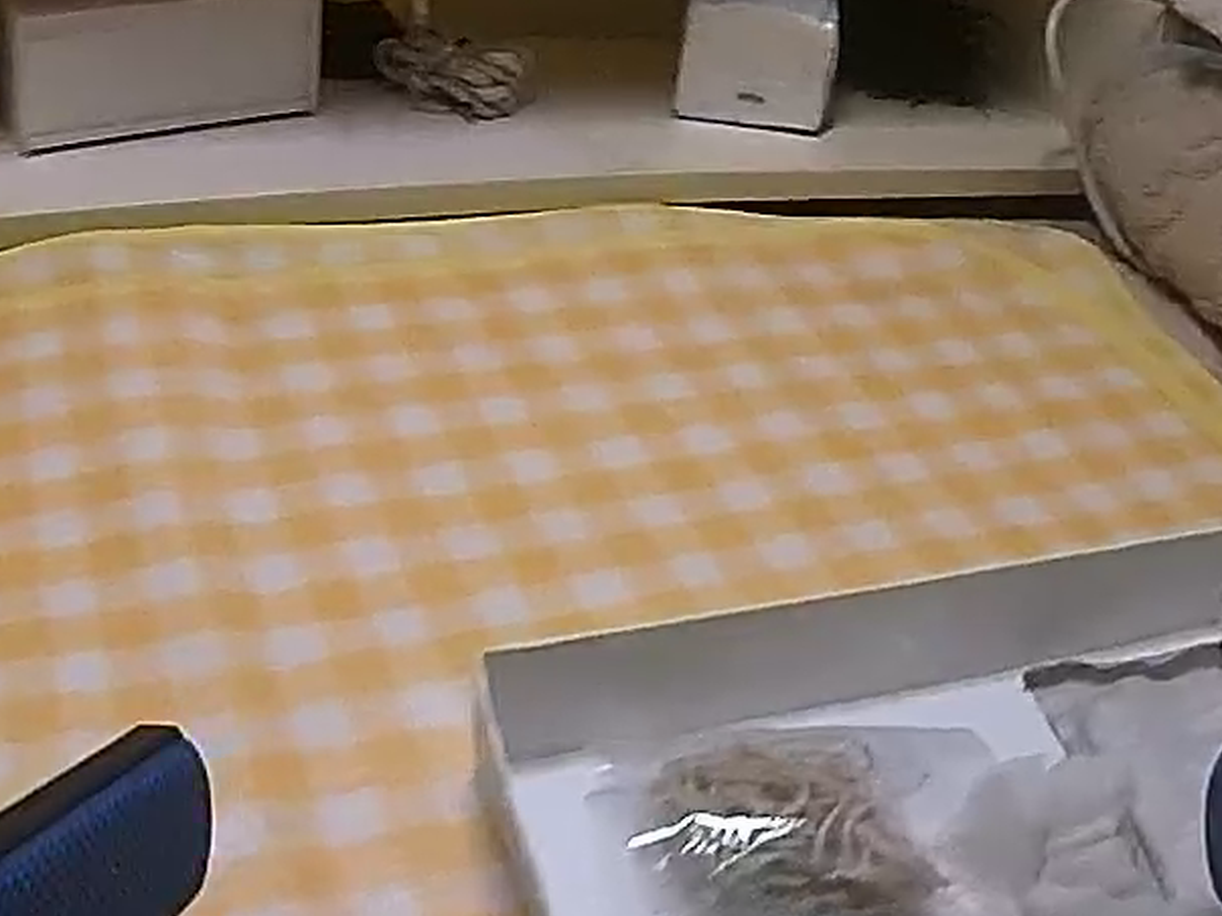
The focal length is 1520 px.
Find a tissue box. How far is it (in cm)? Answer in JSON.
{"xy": [754, 43], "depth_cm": 86.3}
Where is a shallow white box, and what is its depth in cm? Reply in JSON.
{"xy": [876, 631], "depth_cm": 52.1}
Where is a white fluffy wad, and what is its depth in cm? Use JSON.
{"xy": [1089, 866], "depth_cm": 43.2}
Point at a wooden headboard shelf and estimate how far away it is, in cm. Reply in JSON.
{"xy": [349, 124], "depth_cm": 82.1}
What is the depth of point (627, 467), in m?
0.63
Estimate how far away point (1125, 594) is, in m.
0.56
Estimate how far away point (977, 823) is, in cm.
47.4
